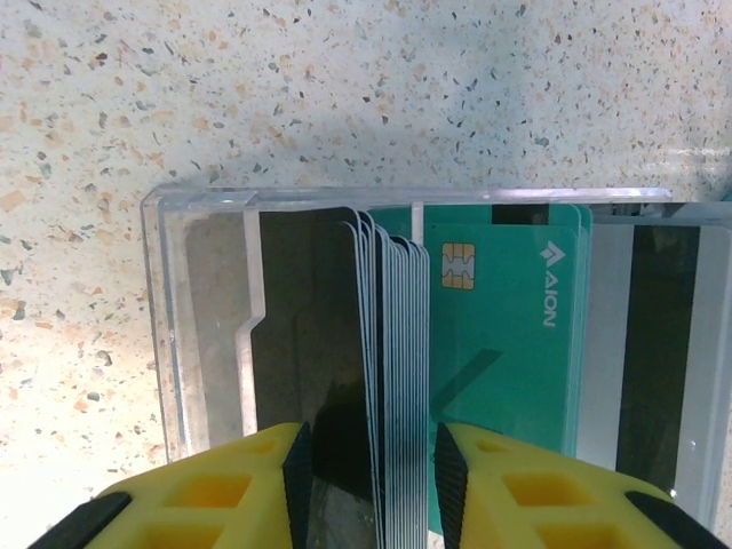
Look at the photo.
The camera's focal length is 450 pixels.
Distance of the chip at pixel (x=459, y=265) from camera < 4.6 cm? Nope.
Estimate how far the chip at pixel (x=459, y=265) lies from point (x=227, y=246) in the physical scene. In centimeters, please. 6.4 cm.
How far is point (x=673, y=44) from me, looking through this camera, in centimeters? 19.9 cm.
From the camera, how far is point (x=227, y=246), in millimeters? 126 mm.
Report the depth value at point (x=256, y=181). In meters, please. 0.127 m.
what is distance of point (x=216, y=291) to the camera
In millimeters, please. 126 mm.
